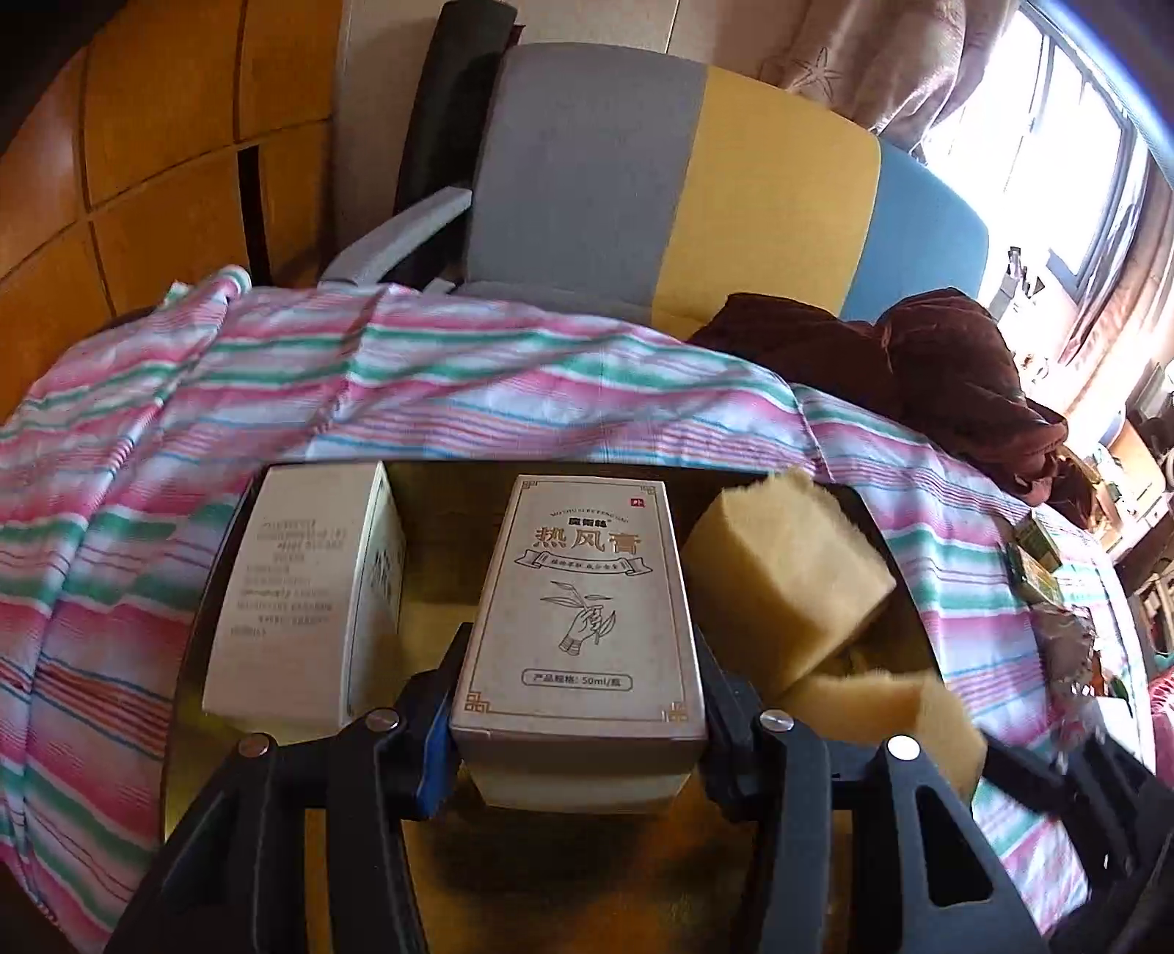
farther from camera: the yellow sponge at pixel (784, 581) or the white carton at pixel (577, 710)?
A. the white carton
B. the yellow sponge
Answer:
B
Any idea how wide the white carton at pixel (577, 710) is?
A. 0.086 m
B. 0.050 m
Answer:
B
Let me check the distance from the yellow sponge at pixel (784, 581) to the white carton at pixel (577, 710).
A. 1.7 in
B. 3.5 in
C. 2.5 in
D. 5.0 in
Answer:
B
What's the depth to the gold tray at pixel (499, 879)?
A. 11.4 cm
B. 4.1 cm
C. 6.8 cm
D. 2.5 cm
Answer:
A
